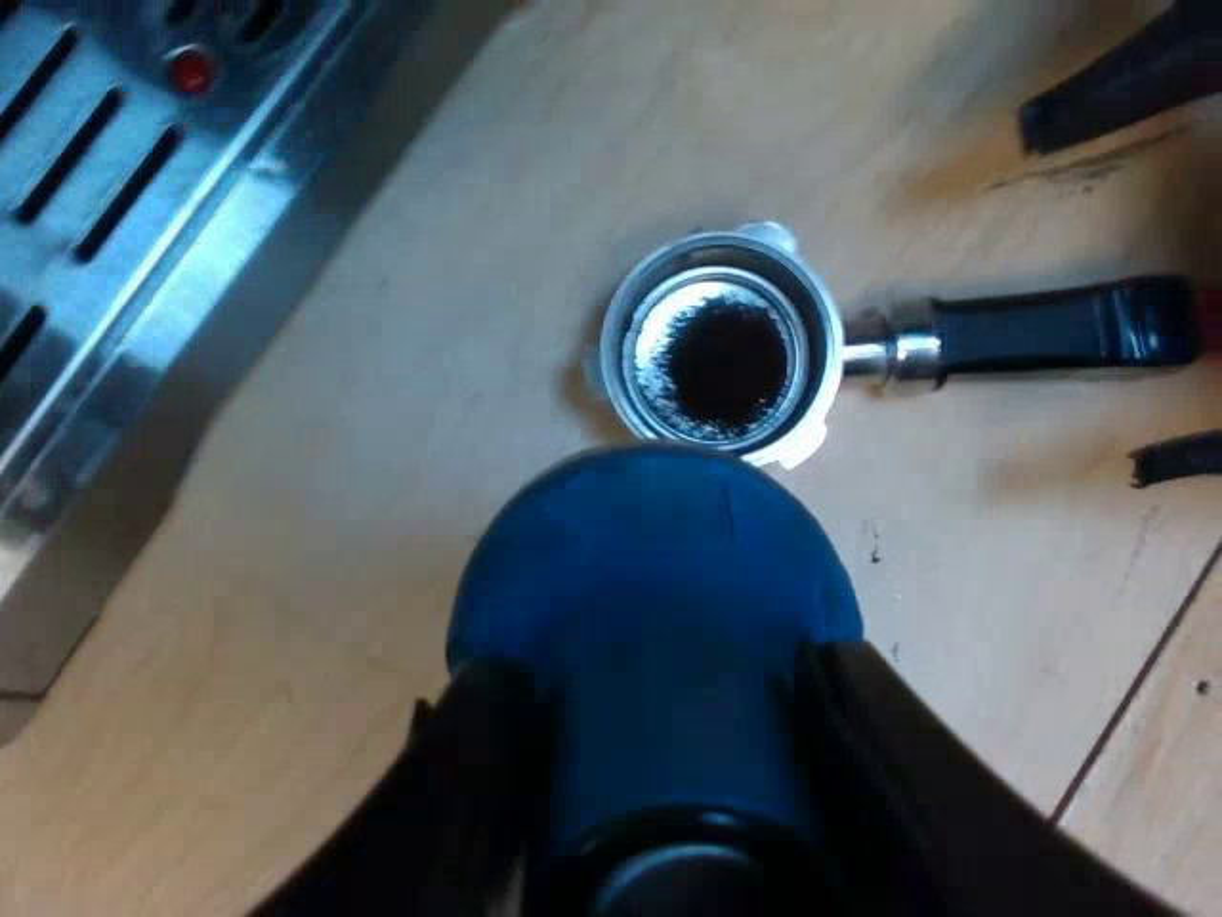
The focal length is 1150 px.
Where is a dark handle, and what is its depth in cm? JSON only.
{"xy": [1138, 319], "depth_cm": 31.0}
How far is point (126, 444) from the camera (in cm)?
26.2
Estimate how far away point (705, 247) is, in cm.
28.9
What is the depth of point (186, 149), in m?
0.26
